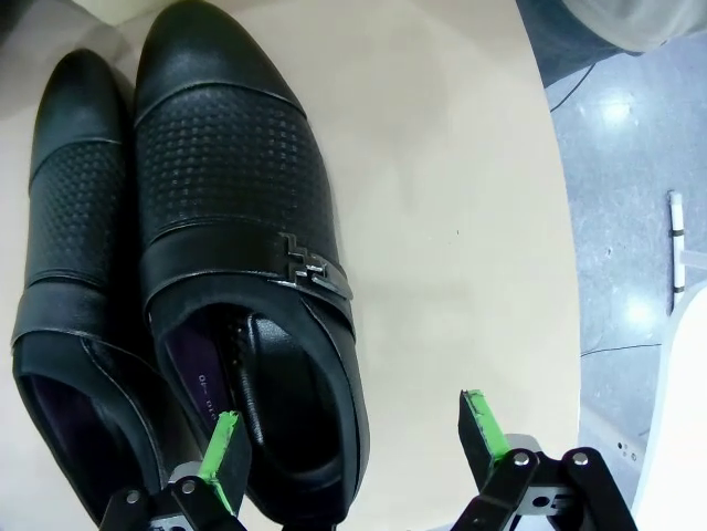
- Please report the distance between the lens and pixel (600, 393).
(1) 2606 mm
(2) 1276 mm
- (2)
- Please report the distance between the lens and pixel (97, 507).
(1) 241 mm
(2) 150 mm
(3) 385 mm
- (2)
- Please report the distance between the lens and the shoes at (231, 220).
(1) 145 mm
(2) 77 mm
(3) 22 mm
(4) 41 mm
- (1)
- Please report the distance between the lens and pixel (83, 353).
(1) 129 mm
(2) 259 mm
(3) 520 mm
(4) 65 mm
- (1)
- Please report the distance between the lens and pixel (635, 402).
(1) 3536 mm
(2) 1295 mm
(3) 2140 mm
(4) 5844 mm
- (2)
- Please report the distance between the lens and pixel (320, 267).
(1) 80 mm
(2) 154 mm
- (2)
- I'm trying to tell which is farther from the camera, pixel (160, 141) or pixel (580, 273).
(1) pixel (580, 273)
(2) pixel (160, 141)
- (1)
